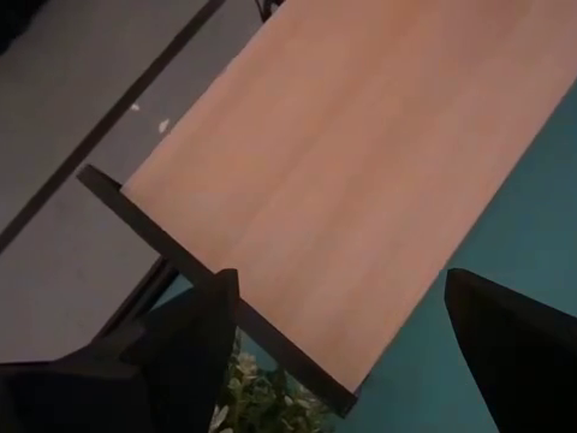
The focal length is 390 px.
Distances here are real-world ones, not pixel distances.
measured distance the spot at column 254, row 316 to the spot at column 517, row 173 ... 29.4 cm
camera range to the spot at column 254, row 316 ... 19.5 cm
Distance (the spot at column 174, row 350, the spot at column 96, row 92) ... 187.3 cm
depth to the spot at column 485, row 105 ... 22.6 cm
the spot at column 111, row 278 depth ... 138.5 cm
